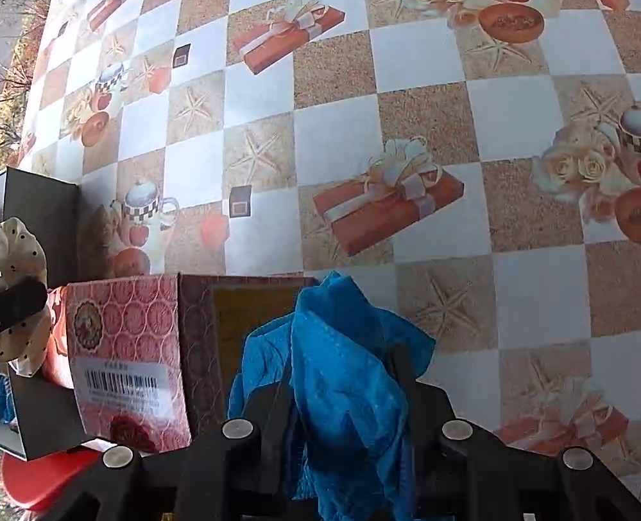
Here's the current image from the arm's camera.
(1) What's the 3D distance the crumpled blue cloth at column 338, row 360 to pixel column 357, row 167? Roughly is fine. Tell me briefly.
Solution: About 207 millimetres apart.
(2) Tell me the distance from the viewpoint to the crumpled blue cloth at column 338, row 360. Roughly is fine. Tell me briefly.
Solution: Somewhere near 89 millimetres.
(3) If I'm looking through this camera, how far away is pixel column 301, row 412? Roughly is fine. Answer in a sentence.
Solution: The camera is 87 millimetres from pixel column 301, row 412.
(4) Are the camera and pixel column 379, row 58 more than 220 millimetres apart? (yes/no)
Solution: Yes
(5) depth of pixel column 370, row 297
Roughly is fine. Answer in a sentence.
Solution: The depth is 268 millimetres.
